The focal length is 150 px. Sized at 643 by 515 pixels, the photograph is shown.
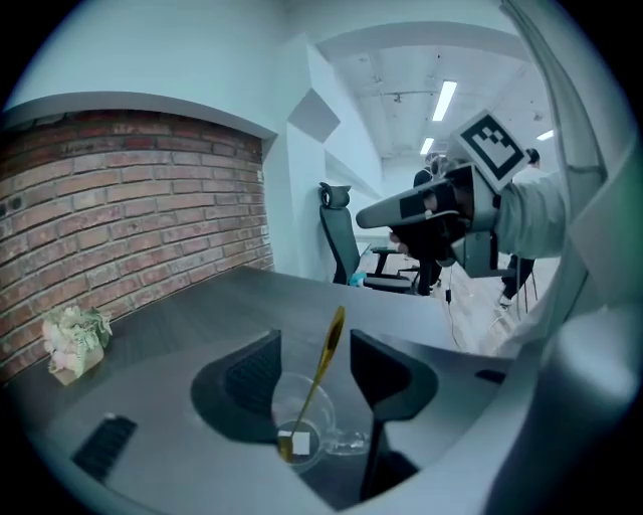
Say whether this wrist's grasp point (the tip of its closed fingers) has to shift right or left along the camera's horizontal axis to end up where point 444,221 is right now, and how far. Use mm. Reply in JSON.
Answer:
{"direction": "right", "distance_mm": 126}

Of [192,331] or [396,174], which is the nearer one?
[192,331]

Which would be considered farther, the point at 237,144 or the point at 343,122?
the point at 343,122

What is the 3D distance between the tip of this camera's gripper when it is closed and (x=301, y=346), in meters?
0.186

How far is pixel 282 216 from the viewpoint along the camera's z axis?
770mm

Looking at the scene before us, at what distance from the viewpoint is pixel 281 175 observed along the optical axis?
27.71 inches

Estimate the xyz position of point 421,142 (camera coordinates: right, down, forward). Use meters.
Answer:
(3.029, -3.424, 3.383)

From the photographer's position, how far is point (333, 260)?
1163 mm

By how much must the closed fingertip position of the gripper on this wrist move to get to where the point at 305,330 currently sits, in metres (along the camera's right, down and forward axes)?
(-0.037, 0.098, 0.183)

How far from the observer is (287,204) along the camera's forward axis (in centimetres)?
73.6

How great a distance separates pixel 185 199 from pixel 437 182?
0.705m

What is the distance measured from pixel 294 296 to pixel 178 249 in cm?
46.6

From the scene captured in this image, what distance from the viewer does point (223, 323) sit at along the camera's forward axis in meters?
0.302

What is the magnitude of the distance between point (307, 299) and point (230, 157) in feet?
2.330

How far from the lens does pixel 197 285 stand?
48.4 cm

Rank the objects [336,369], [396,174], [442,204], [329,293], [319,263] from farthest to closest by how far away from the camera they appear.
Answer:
[396,174] > [319,263] > [329,293] > [336,369] > [442,204]

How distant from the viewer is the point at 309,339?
0.882ft

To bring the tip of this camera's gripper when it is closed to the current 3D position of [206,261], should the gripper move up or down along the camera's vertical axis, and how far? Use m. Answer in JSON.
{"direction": "up", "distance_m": 0.036}

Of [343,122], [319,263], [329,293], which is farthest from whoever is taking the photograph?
[343,122]

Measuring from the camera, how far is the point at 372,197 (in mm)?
3914

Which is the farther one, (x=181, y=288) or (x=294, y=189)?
(x=294, y=189)

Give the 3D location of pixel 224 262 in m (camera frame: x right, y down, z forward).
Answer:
(-0.426, 0.024, 0.612)

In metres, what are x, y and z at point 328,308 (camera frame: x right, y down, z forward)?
(0.020, 0.129, 0.366)

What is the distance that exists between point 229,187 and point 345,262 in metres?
0.721

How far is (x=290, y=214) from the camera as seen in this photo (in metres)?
0.744

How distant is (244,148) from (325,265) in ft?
2.791

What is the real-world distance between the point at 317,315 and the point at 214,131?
0.831 metres
